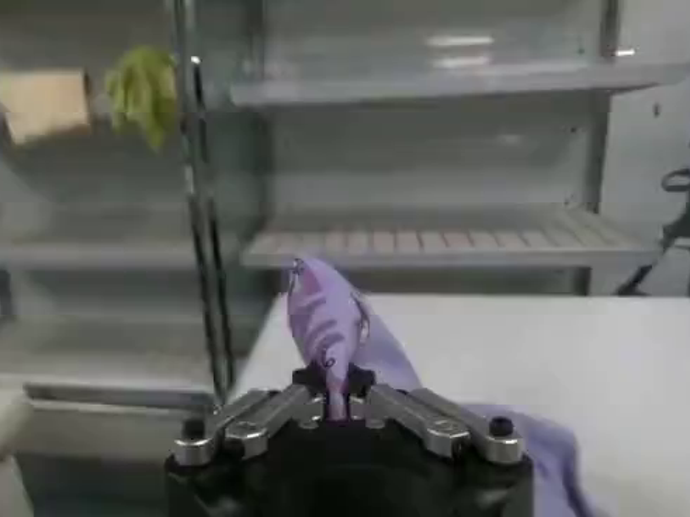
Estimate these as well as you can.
From where the camera sits, does the spot at pixel (347, 153) lie nearer than the spot at pixel (595, 488)? (yes/no)
No

please estimate depth for the spot at pixel (555, 339)
Report lengths in m. Roughly is fine.
It's about 0.6m away.

Report the point-to-point distance between the spot at pixel (361, 31) and the spot at pixel (595, 488). Report lengths in m. Roughly is fine.
Estimated: 1.2m.

Give me the range from the camera to the spot at pixel (434, 225). Report lengths in m. Roughly is fine.
Close to 1.2m.

Can you measure the spot at pixel (347, 153) to the spot at pixel (555, 339)? Report lengths in m. Roughly is fine.
~0.9m

Find the distance between the spot at pixel (51, 51) and the camera. Report lengths in m. Roughly is fine.
Depth: 1.3m.

Estimate the real-world distance between the spot at pixel (51, 51) and the spot at pixel (434, 225). Report lengths in m. Roughly is fine.
About 1.3m, straight-line.

Is the spot at pixel (361, 31) or is the spot at pixel (21, 426) the farther one from the camera?
The farther one is the spot at pixel (361, 31).

